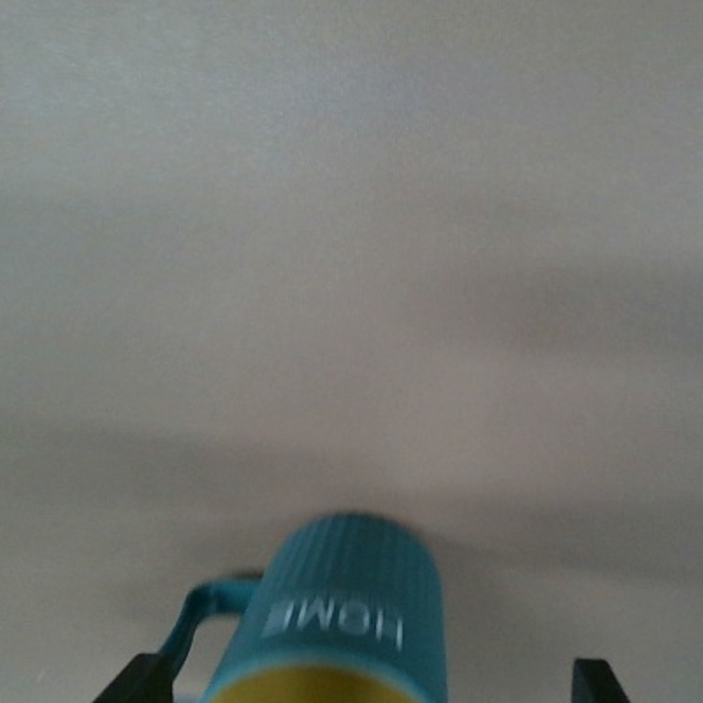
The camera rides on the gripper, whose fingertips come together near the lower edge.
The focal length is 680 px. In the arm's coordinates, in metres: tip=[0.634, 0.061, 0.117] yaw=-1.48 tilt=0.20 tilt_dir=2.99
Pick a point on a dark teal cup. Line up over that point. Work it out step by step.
Dark teal cup: pixel (350, 663)
Where the gripper would land: (407, 478)
Gap right in the picture ≈ -0.012 m
Gap up in the picture ≈ -0.024 m
Picture right, in the arm's axes = (cos(yaw), sin(yaw)) = (cos(-1.48), sin(-1.48)) = (0.091, -0.996)
Picture up, in the arm's axes = (-sin(yaw), cos(yaw)) = (0.996, 0.091)
Move = gap right × picture right + gap up × picture up = -0.012 × (0.091, -0.996) + (-0.024) × (0.996, 0.091) = (-0.025, 0.010) m
New position = tip + move = (0.634, 0.061) + (-0.025, 0.010) = (0.609, 0.071) m
Distance to move = √((-0.025)² + 0.010²) = 0.027 m
Already lined up (within 0.02 m)? 0.027 ≥ 0.02, so no
